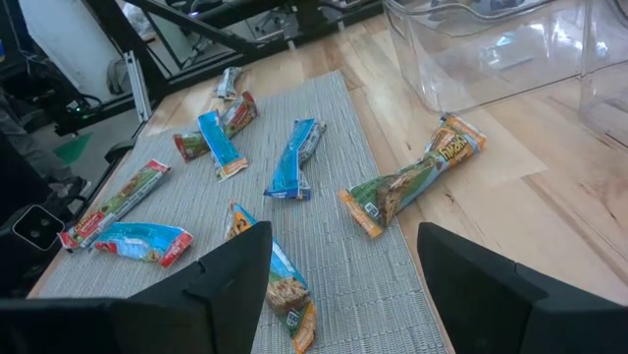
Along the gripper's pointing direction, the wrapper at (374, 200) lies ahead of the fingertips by 4.9 inches.
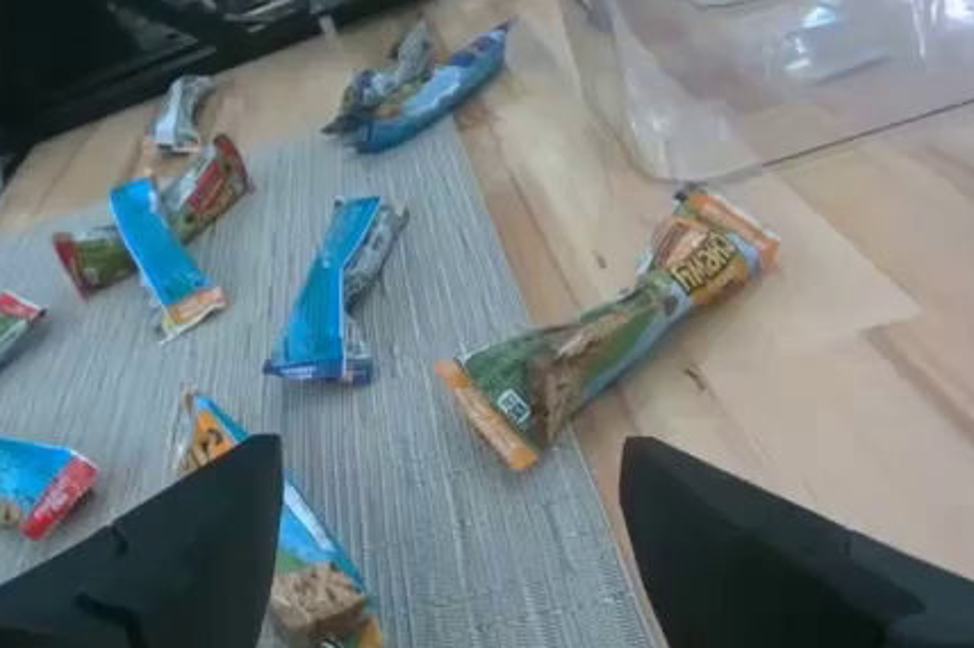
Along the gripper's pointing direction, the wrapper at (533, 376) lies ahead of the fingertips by 4.9 inches.
